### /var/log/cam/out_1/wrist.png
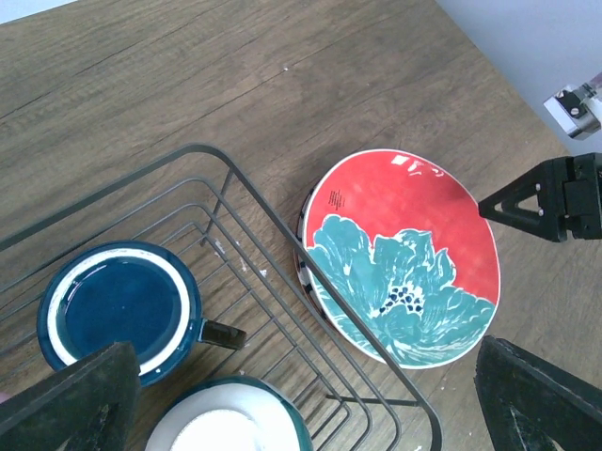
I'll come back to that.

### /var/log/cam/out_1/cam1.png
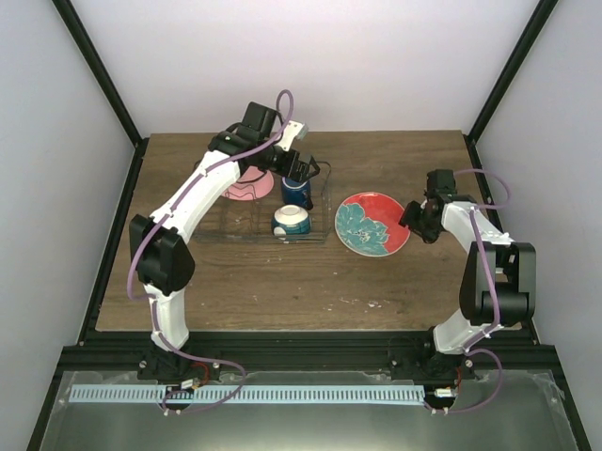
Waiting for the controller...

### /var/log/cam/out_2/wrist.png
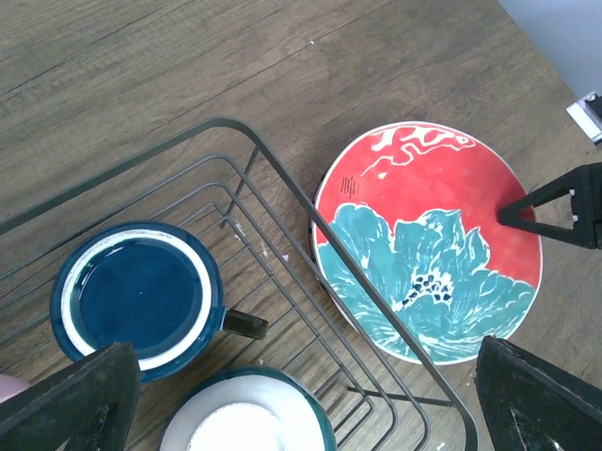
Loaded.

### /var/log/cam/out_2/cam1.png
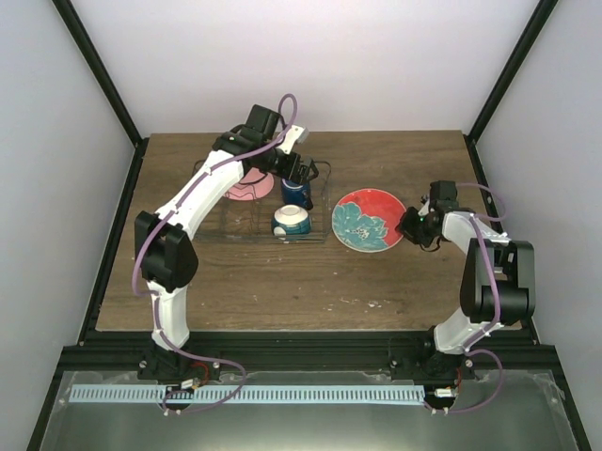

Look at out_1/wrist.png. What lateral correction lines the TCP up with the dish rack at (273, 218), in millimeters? 20 left
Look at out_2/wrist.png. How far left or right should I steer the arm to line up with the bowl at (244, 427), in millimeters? 33 left
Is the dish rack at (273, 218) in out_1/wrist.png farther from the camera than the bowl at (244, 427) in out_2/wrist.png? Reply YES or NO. YES.
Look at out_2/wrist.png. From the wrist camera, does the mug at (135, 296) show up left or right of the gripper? left
